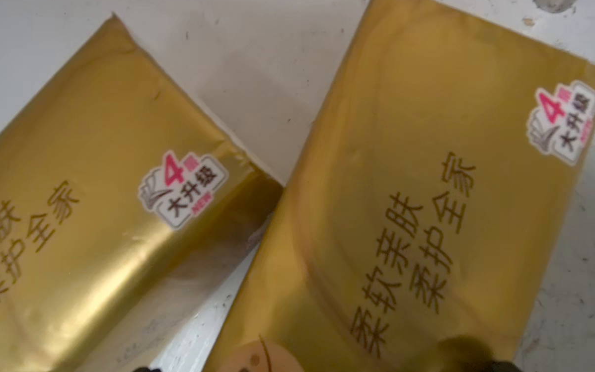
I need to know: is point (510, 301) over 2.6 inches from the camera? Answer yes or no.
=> yes
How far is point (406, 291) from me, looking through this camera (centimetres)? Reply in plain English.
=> Along the camera's viewing axis, point (406, 291) is 9.3 centimetres out.
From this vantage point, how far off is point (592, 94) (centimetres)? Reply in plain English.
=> From the viewpoint of this photo, point (592, 94) is 9.9 centimetres away.
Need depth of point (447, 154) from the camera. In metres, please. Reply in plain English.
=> The camera is separated from point (447, 154) by 0.101 metres.
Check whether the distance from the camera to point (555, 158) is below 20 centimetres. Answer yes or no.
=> yes
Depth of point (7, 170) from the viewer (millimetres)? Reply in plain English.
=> Along the camera's viewing axis, point (7, 170) is 121 millimetres out.
